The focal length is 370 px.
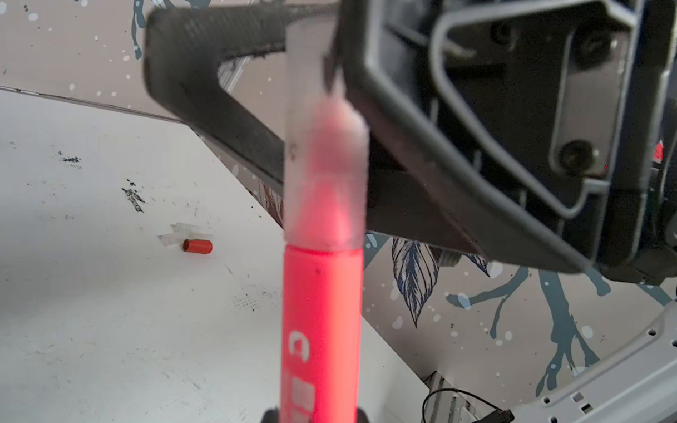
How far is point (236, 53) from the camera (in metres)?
0.080

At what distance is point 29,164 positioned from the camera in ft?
1.385

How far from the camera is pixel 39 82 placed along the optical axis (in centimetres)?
56.5

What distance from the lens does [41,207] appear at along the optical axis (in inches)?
15.36

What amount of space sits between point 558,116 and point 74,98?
76.0cm

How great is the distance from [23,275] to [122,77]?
0.468 metres

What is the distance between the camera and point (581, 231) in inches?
3.39

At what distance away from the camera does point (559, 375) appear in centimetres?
65.5

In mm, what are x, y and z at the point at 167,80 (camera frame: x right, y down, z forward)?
(-33, -23, 69)

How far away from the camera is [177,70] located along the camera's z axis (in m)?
0.071

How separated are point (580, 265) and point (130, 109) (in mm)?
824

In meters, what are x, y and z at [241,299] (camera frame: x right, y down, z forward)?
(-0.134, 0.112, 0.502)

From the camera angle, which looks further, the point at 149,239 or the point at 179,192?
the point at 179,192

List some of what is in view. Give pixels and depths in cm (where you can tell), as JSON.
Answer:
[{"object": "red cap", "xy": [198, 245], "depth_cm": 50.2}, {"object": "clear cap", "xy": [323, 175]}]

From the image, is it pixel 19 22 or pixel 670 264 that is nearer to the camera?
pixel 670 264

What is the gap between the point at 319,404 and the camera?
63mm

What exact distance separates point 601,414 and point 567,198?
0.372 metres

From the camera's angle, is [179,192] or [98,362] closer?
[98,362]
